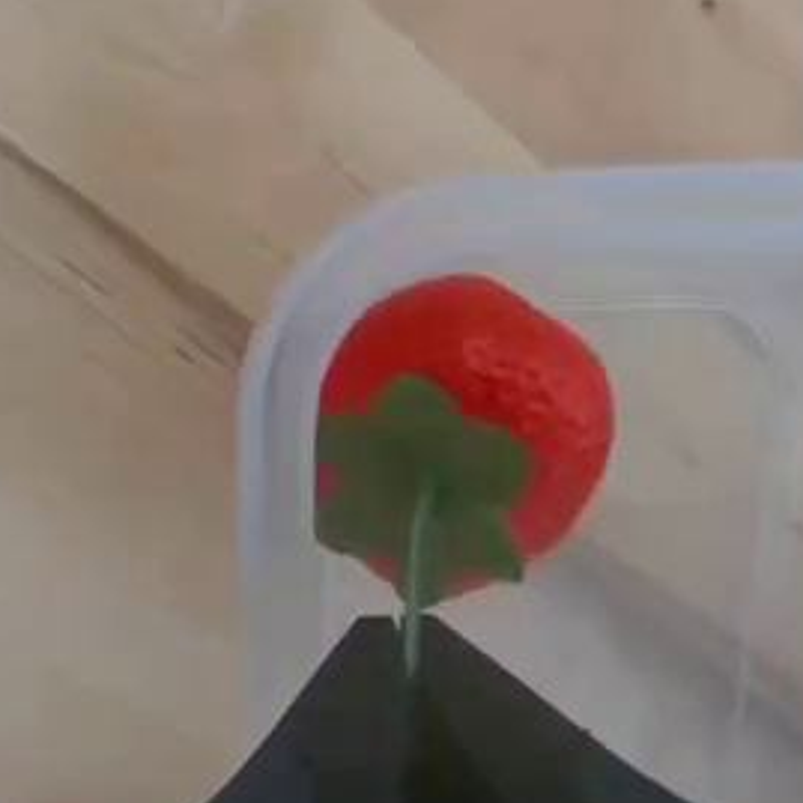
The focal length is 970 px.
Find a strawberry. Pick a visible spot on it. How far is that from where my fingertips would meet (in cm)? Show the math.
Where the fingertips would meet: at (405, 645), depth ≈ 10.9 cm
Strawberry: at (461, 449), depth ≈ 11.8 cm
Ahead = object depth − fingertip depth = 11.8 − 10.9 = 0.9 cm
Right of the fingertips ≈ 0.8 cm
Down from the fingertips ≈ -2.2 cm
Straight-line distance = √(ahead² + right² + down²) = √(0.9² + 0.8² + (-2.2)²) = 2.5 cm
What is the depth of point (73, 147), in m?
0.137
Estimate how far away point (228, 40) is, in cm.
13.7
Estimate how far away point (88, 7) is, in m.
0.132
